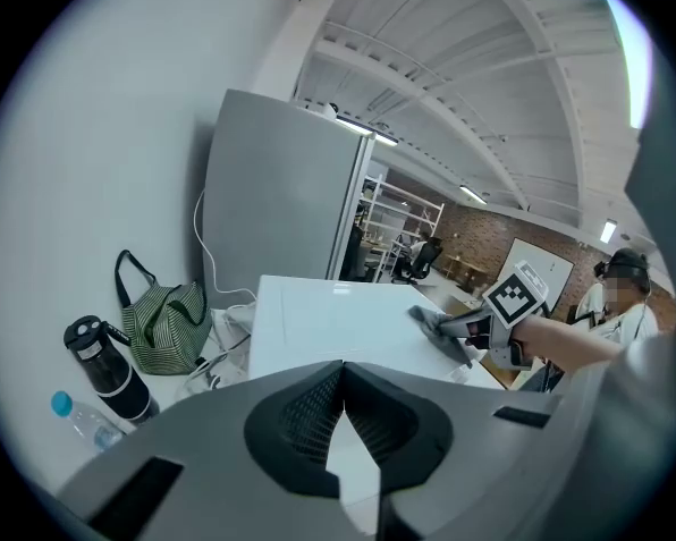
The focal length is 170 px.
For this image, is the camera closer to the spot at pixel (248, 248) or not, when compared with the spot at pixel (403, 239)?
yes
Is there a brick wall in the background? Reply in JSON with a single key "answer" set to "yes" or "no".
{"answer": "yes"}
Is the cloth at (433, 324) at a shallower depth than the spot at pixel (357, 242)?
yes
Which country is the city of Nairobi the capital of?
Nairobi is the capital of Kenya.
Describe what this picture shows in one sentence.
A wide-angle view over a gripper's dark jaws shows a white surface with a grey cloth on it, a striped bag and bottles to the left, and a large room with people in the background.
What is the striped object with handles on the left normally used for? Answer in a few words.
Carrying things
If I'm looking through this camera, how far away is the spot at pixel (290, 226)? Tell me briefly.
About 24.2 inches from the camera.
